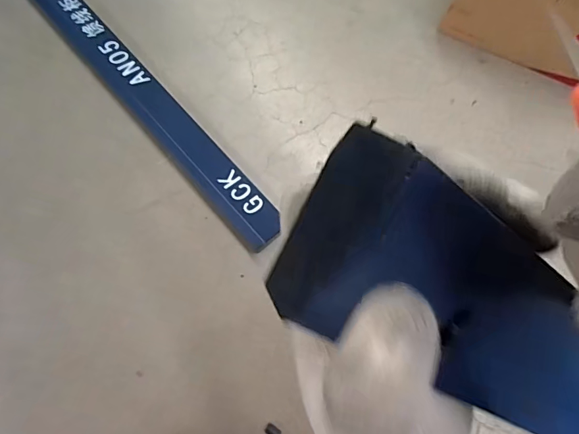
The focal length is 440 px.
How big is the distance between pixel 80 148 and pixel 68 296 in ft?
0.72

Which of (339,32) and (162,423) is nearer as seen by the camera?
(162,423)

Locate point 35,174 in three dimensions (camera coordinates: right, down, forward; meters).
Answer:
(-0.384, -0.065, 0.634)

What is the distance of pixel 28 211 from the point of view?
626mm

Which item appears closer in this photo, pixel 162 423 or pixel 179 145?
pixel 162 423

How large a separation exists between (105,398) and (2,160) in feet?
1.25

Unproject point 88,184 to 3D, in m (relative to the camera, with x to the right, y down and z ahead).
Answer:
(-0.302, -0.049, 0.637)

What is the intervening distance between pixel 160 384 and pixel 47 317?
18.7 cm

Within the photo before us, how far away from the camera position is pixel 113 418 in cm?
57.9

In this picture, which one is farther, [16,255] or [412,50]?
[412,50]

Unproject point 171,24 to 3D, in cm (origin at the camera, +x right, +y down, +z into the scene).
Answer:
(-19.3, -31.5, 69.0)

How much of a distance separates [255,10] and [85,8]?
27.8cm

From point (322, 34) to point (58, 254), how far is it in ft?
1.74

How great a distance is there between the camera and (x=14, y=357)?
591mm

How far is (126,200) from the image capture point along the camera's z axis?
0.63 meters

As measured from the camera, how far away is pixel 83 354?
1.966 ft

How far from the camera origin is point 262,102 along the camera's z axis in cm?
68.1

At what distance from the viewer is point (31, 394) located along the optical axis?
58.1cm

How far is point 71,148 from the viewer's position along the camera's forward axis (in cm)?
64.3

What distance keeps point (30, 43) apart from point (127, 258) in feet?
1.27

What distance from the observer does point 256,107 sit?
2.229ft
